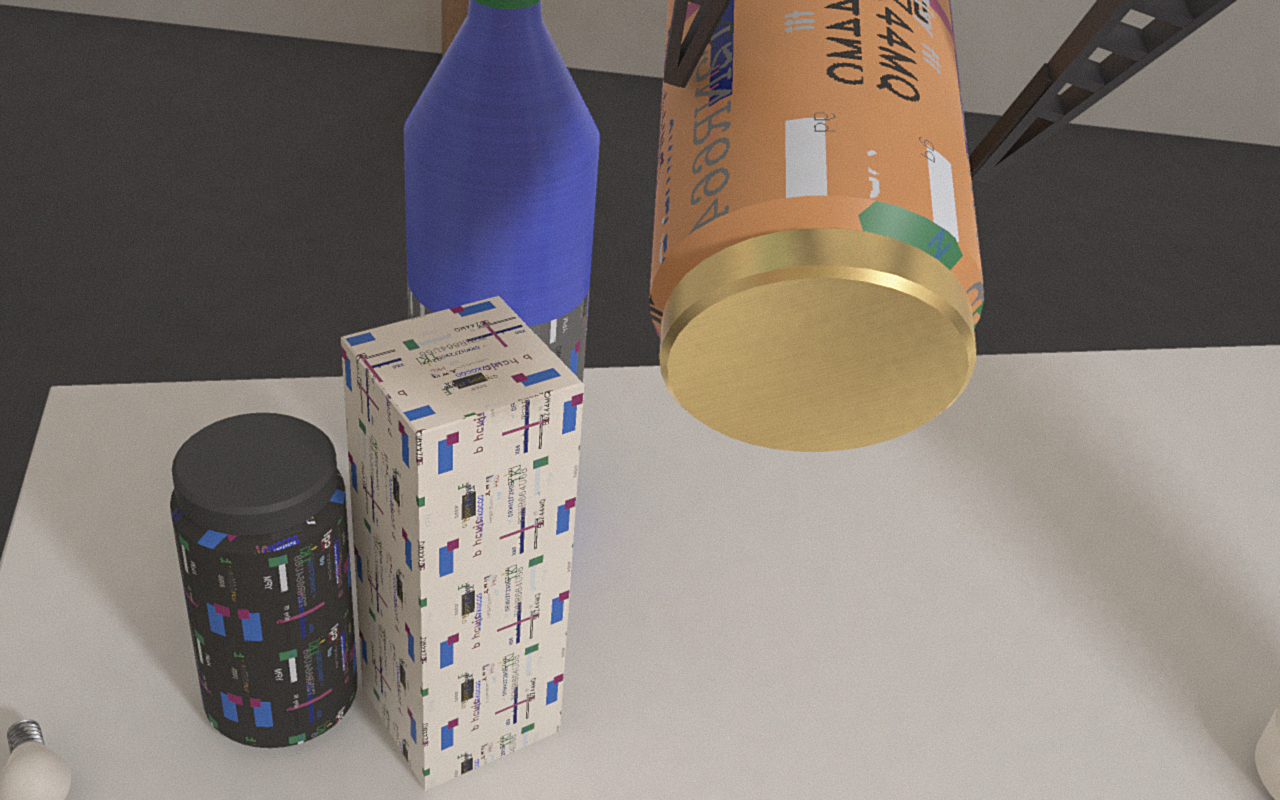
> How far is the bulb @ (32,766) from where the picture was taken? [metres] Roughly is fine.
Roughly 0.56 m
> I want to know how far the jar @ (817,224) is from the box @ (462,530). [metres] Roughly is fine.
Roughly 0.25 m
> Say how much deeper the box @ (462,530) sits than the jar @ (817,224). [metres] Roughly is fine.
Roughly 0.21 m
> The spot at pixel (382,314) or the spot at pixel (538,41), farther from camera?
The spot at pixel (382,314)
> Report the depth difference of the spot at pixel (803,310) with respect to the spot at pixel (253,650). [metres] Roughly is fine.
Roughly -0.25 m
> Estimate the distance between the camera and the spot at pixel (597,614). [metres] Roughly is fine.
Roughly 0.69 m
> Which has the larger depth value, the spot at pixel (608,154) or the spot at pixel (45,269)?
The spot at pixel (608,154)
